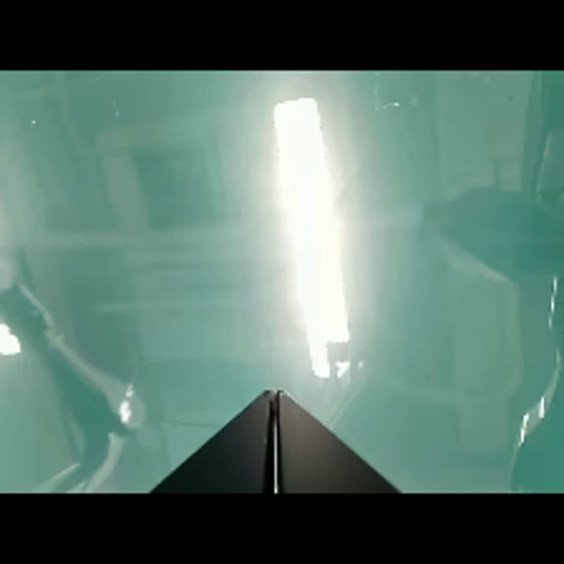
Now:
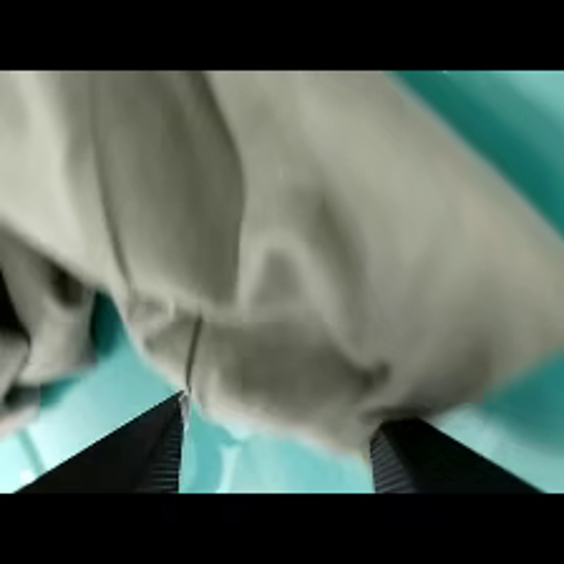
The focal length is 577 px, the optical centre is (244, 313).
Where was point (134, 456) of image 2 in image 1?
on the gripper
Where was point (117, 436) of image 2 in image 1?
on the gripper
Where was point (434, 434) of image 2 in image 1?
on the gripper
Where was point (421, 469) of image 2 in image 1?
on the gripper
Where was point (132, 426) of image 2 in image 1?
on the gripper
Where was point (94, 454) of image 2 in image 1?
on the gripper
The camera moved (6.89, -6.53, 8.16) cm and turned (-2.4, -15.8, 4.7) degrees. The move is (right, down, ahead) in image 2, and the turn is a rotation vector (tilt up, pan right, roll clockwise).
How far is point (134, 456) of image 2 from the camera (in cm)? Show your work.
In image 1: it moves with the camera, so can't triangulate
Depth ≈ 14.6 cm
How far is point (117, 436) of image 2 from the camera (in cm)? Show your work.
In image 1: it moves with the camera, so can't triangulate
Depth ≈ 15.7 cm
